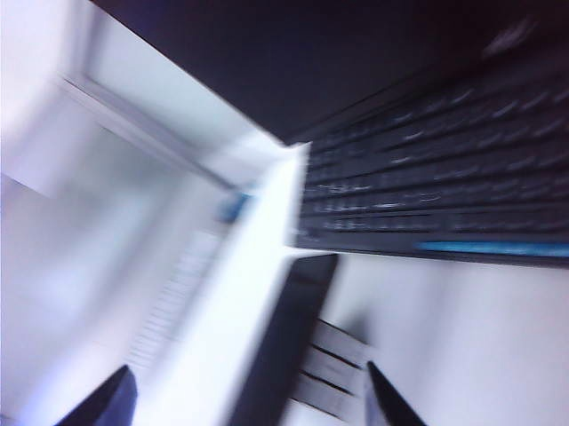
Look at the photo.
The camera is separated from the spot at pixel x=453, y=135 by 301 millimetres.
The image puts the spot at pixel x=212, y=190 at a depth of 897 millimetres.
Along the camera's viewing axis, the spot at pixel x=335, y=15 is 293 millimetres out.
